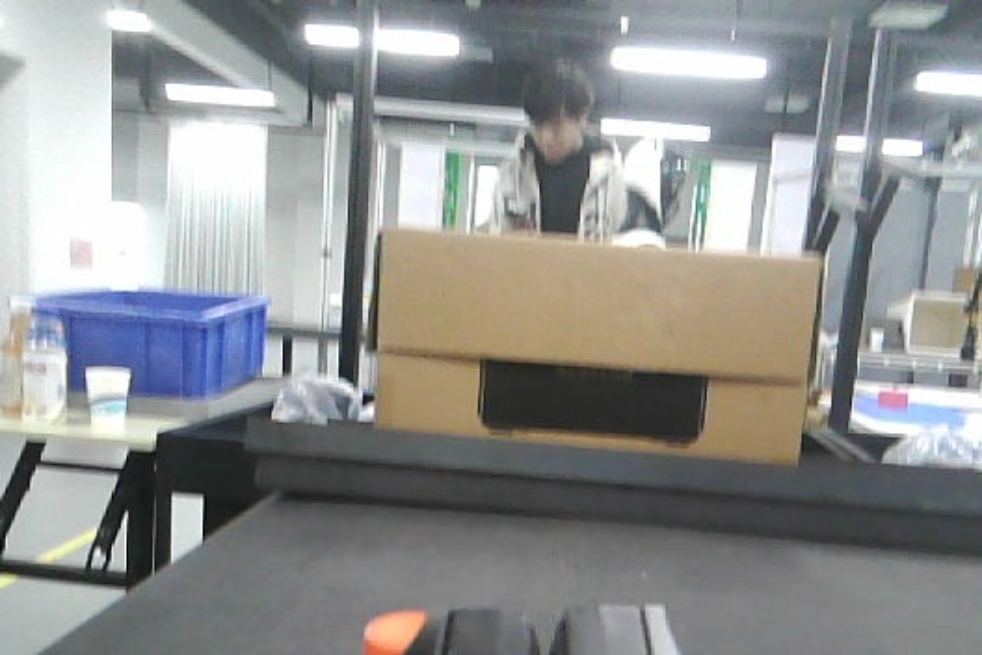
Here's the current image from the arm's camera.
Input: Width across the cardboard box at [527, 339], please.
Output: 21 centimetres
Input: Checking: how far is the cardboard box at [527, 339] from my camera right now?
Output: 98 centimetres
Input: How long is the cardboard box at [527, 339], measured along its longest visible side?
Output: 46 centimetres
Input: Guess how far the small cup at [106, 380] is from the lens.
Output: 152 centimetres
